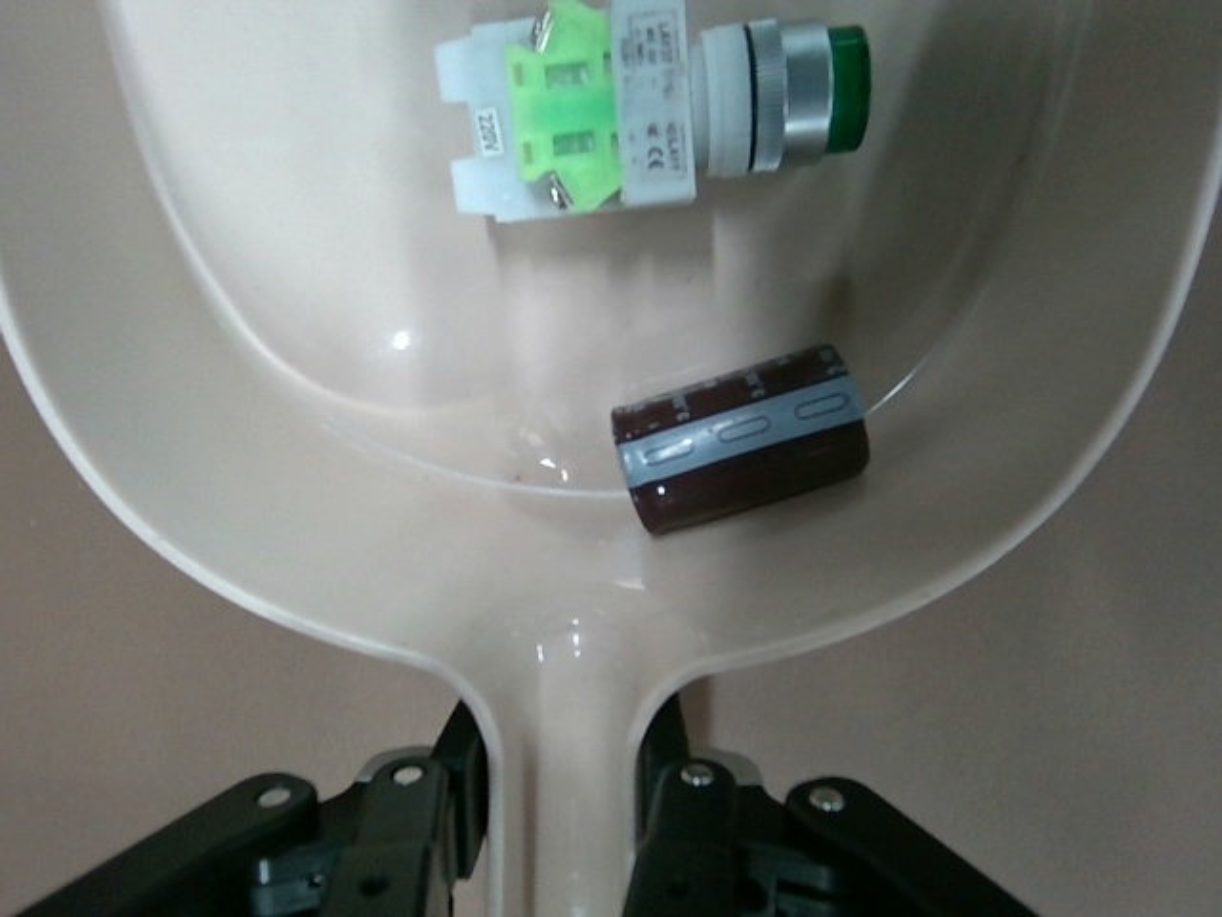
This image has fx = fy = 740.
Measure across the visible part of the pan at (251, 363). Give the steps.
Physical size ≈ 19.1 cm
Edge pixels: (67, 458), (1100, 458)
Size in the image = 1100 - 67 = 1033 px
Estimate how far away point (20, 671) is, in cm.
22.3
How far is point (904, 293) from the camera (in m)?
0.183
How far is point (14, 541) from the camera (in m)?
0.215
